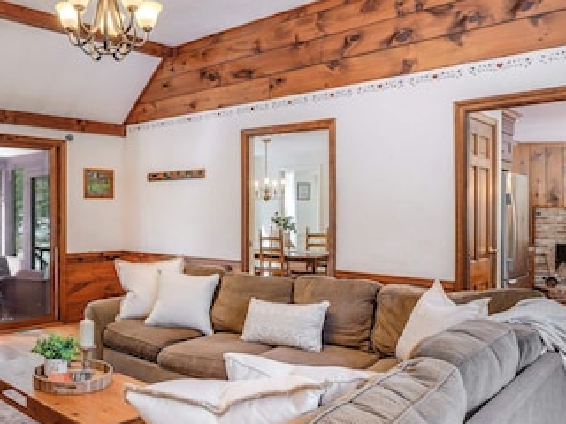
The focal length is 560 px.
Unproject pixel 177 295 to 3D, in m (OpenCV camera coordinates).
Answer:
(-0.76, 0.60, 3.95)

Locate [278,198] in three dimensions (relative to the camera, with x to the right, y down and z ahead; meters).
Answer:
(-0.14, -0.24, 10.19)

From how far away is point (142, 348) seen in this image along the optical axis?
3667mm

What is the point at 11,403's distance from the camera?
2746mm

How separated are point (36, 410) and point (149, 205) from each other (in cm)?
403

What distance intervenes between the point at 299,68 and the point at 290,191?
5.22 metres

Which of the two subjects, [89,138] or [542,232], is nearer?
[89,138]

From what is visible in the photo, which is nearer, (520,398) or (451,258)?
(520,398)

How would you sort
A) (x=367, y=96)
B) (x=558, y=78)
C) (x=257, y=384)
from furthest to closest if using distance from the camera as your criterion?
(x=367, y=96) > (x=558, y=78) > (x=257, y=384)

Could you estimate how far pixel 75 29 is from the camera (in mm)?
3117

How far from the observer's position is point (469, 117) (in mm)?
4396

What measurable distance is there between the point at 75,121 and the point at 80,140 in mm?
241

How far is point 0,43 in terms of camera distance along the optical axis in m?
4.87

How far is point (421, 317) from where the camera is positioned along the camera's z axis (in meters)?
3.11

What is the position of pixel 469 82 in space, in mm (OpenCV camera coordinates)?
(1269, -917, 4322)

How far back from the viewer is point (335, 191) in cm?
493

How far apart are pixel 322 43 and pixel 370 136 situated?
3.08ft

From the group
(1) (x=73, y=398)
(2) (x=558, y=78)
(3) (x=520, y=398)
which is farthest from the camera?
(2) (x=558, y=78)

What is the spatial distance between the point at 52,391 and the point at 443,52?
3.55 m

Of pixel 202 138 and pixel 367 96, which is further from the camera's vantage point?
pixel 202 138

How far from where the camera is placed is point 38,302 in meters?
6.07

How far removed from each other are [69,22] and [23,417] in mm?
2405

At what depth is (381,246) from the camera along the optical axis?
4696 mm
